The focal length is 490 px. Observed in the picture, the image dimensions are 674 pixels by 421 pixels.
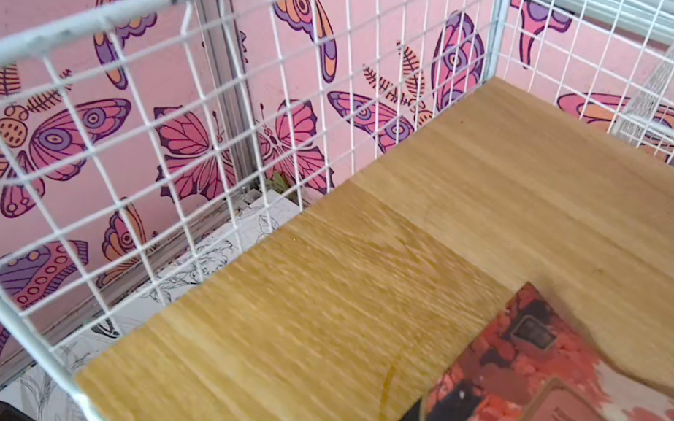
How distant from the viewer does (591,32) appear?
40.2 cm

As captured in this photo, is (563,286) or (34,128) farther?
(34,128)

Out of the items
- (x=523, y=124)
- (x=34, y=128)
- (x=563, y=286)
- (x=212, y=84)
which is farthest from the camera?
(x=212, y=84)

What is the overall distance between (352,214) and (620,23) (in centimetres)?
29.7

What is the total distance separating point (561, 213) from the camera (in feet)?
0.527

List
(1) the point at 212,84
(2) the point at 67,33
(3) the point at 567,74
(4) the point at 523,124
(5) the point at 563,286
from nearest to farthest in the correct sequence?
(2) the point at 67,33 → (5) the point at 563,286 → (4) the point at 523,124 → (3) the point at 567,74 → (1) the point at 212,84

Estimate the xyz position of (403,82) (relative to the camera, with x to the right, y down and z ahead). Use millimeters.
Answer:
(79, -128, 557)

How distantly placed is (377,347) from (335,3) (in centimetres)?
50.7

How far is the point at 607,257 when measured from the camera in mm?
146

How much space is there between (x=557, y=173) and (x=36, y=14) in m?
0.550

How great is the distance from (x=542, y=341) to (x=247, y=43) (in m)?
0.652

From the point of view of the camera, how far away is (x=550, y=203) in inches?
6.48

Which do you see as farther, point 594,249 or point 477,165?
point 477,165

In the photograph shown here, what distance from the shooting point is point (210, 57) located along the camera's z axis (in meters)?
0.717

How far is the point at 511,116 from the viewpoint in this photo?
7.91 inches

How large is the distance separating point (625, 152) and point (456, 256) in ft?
0.305

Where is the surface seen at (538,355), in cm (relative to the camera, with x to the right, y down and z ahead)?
(5.2, 3.5, 11.7)

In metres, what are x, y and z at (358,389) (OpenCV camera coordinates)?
(0.006, 0.041, 0.119)

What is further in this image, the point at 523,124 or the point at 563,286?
the point at 523,124

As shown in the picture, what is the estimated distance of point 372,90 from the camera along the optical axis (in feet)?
1.950

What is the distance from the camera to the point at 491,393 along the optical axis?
11.1 cm

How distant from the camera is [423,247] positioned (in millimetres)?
151
